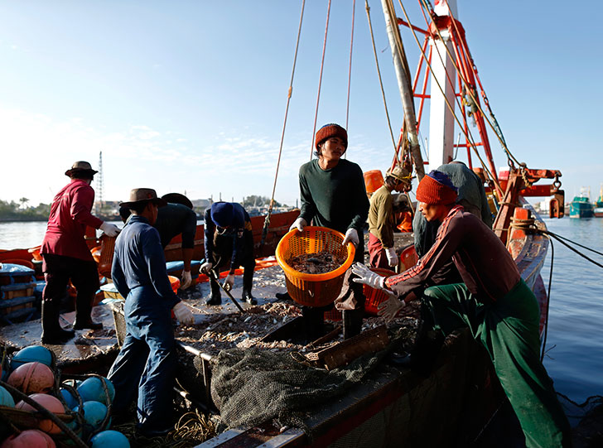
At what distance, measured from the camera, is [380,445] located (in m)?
2.51

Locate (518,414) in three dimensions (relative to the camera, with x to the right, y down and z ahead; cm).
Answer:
(140, 123, 238)

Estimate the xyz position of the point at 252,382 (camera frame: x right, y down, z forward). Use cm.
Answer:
(-32, 102, 236)

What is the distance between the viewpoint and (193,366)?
3.09 meters

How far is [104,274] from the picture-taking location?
19.8ft

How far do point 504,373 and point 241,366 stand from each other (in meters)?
1.74

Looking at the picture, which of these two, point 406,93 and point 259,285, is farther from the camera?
point 259,285

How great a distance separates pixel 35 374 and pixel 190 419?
1148 millimetres

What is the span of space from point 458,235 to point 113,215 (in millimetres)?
67363

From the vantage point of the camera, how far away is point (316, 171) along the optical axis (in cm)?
337

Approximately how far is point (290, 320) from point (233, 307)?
1.15m

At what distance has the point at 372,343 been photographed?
278 cm

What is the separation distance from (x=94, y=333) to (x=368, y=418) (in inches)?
126

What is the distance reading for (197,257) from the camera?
823 cm

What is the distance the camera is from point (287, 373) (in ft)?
7.75

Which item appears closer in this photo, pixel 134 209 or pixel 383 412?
pixel 383 412

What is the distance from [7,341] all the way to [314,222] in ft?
11.2

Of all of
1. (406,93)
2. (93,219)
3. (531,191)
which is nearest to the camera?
(93,219)

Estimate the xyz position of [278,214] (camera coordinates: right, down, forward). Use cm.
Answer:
(-70, -28, 1138)

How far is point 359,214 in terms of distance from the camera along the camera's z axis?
10.9 feet

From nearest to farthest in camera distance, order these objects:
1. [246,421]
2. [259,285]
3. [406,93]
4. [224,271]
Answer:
1. [246,421]
2. [406,93]
3. [259,285]
4. [224,271]

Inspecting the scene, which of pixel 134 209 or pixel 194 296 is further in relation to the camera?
pixel 194 296

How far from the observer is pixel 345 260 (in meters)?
3.24
